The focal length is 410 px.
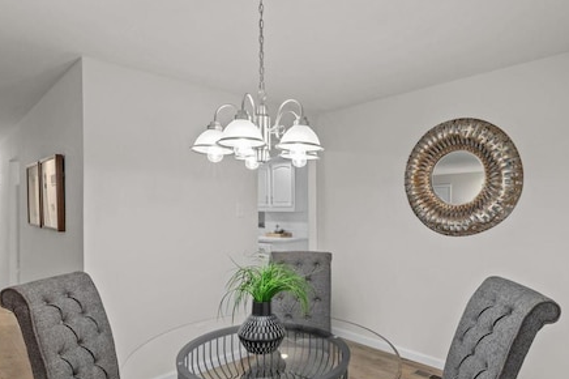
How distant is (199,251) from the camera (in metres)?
3.40

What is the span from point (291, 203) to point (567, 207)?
4.19m

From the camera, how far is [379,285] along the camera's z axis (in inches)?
150

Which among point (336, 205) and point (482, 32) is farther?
point (336, 205)

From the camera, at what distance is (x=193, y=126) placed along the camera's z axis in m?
3.44

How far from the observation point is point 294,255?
117 inches

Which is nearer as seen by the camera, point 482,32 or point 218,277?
point 482,32

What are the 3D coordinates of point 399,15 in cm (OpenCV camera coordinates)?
(63, -93, 222)

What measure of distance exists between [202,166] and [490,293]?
2.45 m

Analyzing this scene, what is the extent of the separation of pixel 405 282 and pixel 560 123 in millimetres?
1749

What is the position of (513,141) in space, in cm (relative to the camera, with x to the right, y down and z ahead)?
(169, -35, 293)

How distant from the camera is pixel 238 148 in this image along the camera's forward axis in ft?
5.46

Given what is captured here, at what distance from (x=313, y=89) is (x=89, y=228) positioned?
6.86 ft

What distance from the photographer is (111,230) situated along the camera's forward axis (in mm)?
2922

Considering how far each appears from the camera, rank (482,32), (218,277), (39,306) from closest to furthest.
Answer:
1. (39,306)
2. (482,32)
3. (218,277)

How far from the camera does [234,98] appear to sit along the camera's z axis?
3751 millimetres

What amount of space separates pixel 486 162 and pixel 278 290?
6.99ft

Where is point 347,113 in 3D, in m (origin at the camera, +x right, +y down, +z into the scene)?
(0.65, -0.77, 4.18)

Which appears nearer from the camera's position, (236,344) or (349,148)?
(236,344)

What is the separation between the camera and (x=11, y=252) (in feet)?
18.1

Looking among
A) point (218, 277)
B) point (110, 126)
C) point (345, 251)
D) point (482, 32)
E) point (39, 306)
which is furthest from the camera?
point (345, 251)

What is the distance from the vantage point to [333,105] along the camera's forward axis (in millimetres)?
4096

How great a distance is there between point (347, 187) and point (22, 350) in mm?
3513
